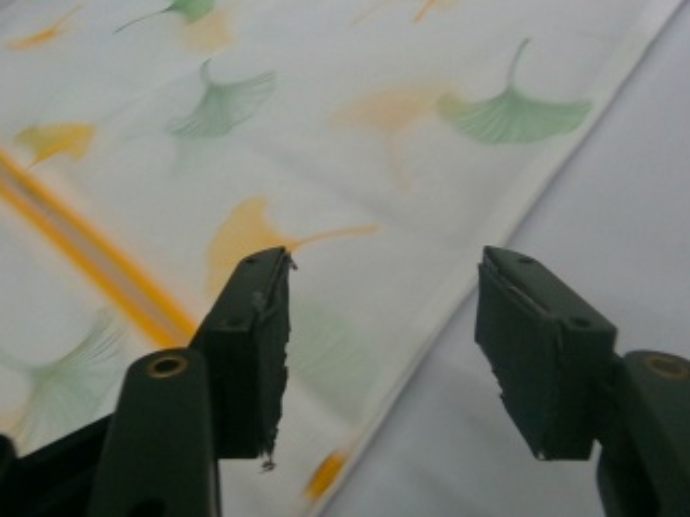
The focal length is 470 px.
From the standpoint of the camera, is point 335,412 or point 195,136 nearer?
point 335,412

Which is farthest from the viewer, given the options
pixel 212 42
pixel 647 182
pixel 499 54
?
pixel 212 42

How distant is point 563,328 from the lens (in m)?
0.07

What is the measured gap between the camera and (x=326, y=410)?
134 mm

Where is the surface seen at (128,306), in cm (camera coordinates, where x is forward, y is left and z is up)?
(16.8, 7.8, -1.7)

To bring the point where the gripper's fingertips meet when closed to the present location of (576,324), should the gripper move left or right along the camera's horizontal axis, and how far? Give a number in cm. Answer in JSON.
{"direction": "right", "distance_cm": 2.7}

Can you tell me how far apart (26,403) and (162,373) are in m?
0.12

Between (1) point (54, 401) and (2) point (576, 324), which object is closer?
(2) point (576, 324)

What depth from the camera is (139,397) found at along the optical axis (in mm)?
61

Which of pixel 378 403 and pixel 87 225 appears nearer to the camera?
pixel 378 403

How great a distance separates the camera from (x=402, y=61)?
0.21 metres

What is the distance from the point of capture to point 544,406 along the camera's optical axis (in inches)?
2.91

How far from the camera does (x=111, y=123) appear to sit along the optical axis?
9.08 inches

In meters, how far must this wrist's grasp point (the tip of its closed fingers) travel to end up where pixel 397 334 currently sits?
0.04

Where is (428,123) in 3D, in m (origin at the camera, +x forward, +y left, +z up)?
(0.185, -0.033, 0.053)

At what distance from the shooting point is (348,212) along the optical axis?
171 millimetres

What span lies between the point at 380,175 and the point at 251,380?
119 millimetres

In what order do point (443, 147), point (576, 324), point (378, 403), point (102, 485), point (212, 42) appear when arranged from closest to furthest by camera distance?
point (102, 485)
point (576, 324)
point (378, 403)
point (443, 147)
point (212, 42)

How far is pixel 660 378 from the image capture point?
6.4 cm

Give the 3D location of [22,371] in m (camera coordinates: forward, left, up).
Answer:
(0.163, 0.113, -0.040)

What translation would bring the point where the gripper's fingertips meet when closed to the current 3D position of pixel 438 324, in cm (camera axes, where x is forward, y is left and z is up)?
(2.9, -2.0, -1.3)

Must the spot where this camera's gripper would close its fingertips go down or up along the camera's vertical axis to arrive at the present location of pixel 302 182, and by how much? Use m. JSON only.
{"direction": "up", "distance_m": 0.036}

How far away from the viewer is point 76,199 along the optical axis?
20.6 centimetres

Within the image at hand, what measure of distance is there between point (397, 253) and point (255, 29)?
0.543 ft

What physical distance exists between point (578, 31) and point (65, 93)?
0.26m

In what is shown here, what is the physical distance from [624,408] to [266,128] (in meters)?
0.18
